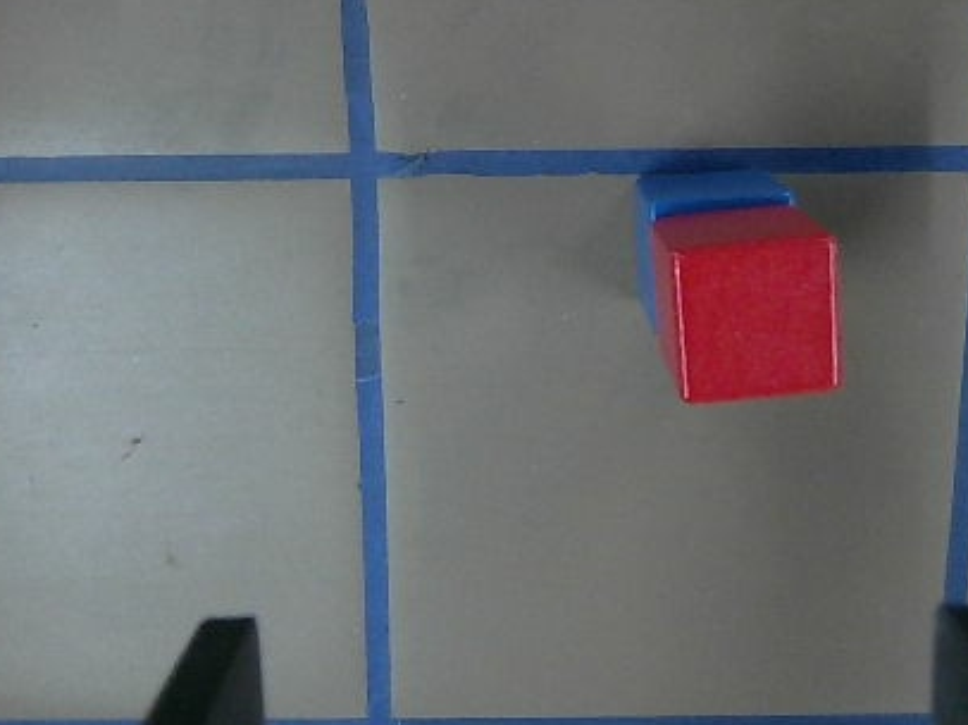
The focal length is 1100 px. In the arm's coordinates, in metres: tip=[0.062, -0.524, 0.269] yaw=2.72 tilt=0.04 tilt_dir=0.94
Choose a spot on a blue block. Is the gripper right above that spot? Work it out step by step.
Blue block: pixel (706, 191)
Spot straight below the gripper: (547, 294)
Error right in the image ≈ 0.055 m
Error up in the image ≈ 0.042 m
Image right, in the arm's axes = (cos(yaw), sin(yaw)) = (cos(2.72), sin(2.72)) = (-0.912, 0.409)
Image up, in the arm's axes = (-sin(yaw), cos(yaw)) = (-0.409, -0.912)
Move = error right × image right + error up × image up = 0.055 × (-0.912, 0.409) + 0.042 × (-0.409, -0.912) = (-0.067, -0.016) m
New position = tip + move = (0.062, -0.524) + (-0.067, -0.016) = (-0.005, -0.540) m
Distance to move = √((-0.067)² + (-0.016)²) = 0.069 m
Lined up (within 0.02 m)? 0.069 ≥ 0.02, so no
